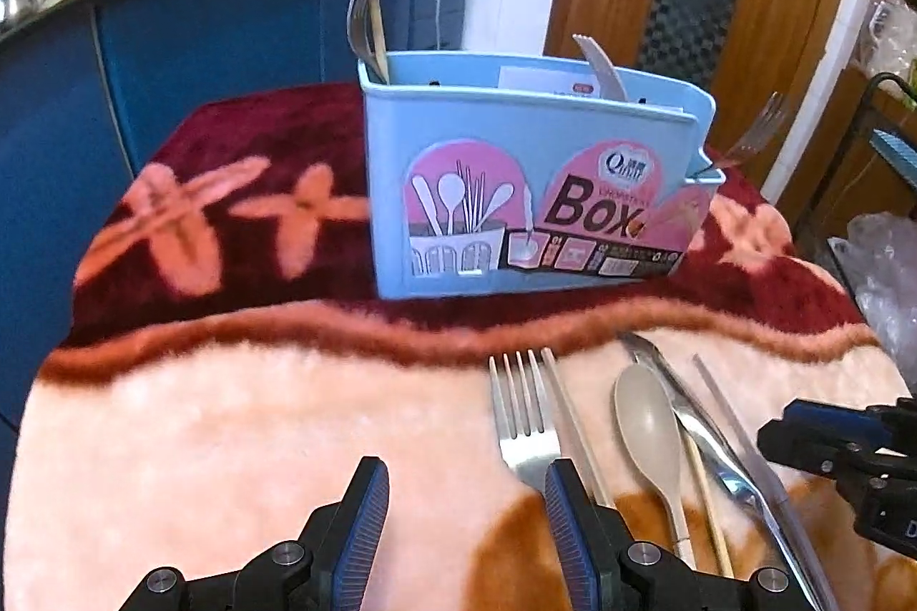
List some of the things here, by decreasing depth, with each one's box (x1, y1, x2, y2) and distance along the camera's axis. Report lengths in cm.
- silver metal fork: [489, 351, 561, 493]; 17.4 cm
- wooden chopstick: [681, 431, 735, 578]; 16.8 cm
- wooden chopstick: [541, 348, 616, 509]; 16.4 cm
- light blue plastic box: [359, 52, 724, 299]; 14.0 cm
- silver metal fork: [695, 92, 790, 175]; 13.5 cm

